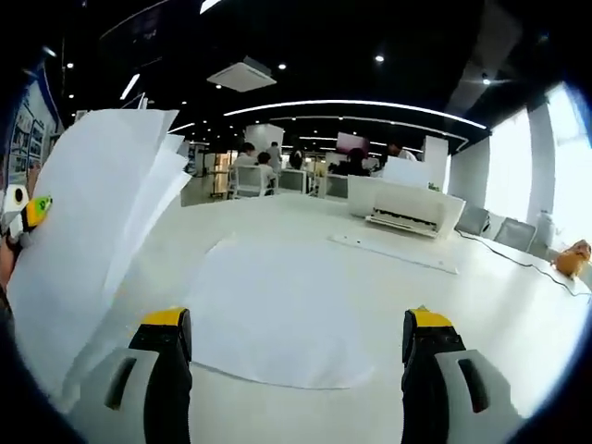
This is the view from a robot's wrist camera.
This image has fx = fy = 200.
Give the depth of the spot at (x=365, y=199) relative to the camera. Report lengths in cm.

64.5 cm

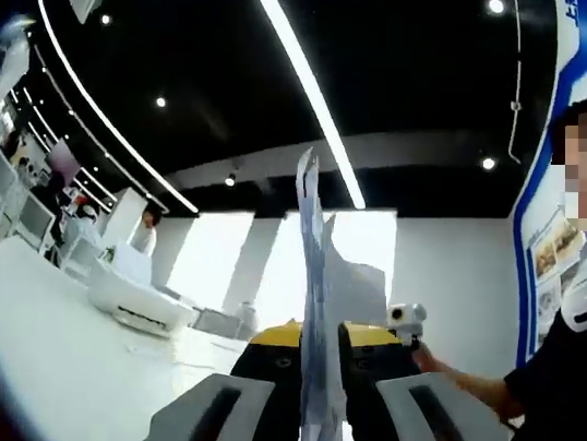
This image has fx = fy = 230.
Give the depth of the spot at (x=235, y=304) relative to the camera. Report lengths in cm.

314.8 cm

